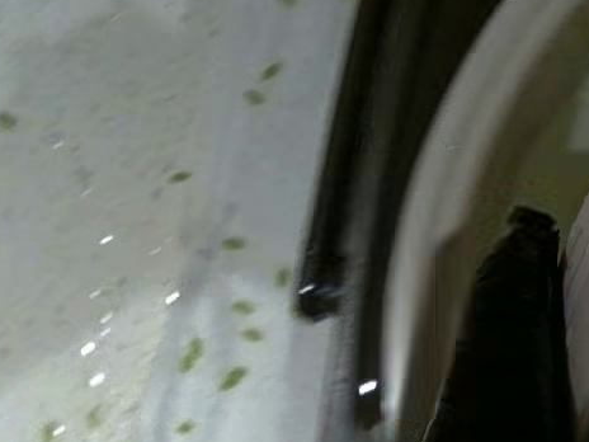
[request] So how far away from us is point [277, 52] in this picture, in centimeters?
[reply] roughly 30.7 centimeters
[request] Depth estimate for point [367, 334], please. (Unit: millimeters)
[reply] roughly 192 millimeters
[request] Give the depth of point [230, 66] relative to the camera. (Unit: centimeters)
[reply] roughly 30.8 centimeters
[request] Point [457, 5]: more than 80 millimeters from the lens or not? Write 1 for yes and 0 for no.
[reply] 1
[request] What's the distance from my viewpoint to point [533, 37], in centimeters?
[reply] roughly 17.6 centimeters
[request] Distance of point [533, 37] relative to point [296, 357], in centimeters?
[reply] roughly 18.6 centimeters
